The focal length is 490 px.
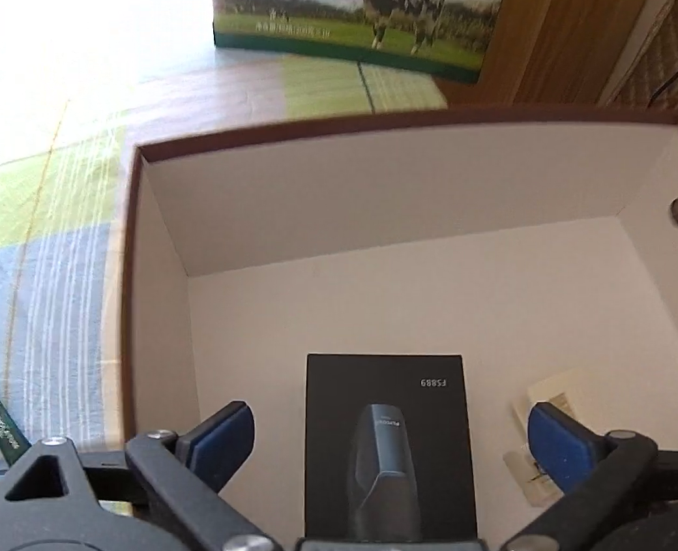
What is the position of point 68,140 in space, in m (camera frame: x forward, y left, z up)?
(0.372, 0.243, 0.119)

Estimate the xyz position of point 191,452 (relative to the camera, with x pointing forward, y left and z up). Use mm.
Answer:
(103, 35, -40)

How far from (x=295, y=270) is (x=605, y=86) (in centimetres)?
71.3

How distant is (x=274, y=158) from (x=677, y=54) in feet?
1.978

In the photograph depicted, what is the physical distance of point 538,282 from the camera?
1.015 ft

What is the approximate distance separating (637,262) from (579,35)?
0.487 m

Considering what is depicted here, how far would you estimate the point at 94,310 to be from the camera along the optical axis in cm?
28.8

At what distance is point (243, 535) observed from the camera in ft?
0.210

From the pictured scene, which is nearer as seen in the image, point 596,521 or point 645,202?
point 596,521

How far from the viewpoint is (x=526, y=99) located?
717 mm

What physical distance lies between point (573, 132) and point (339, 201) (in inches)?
5.63

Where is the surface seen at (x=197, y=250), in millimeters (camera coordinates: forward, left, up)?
(280, 84, 15)

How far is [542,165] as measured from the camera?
27.3cm

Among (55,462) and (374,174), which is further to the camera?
(374,174)

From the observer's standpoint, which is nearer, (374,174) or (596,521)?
(596,521)

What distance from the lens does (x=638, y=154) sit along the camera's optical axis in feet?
0.911

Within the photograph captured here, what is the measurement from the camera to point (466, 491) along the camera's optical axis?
0.648ft

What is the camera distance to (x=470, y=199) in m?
0.293

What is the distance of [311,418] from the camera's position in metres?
0.215

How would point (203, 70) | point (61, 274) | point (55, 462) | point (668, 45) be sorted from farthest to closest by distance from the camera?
point (668, 45) > point (203, 70) > point (61, 274) > point (55, 462)

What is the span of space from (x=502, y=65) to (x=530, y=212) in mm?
442

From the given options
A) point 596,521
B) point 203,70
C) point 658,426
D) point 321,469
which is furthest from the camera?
point 203,70

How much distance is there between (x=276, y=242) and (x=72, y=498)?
22.8 centimetres
